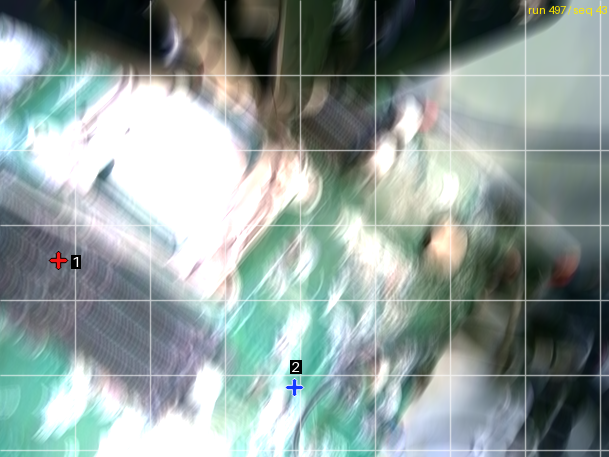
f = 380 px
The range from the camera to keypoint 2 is 15.9 centimeters.
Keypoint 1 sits 14.1 centimeters from the camera.
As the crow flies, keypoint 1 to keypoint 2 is 10.7 centimeters.
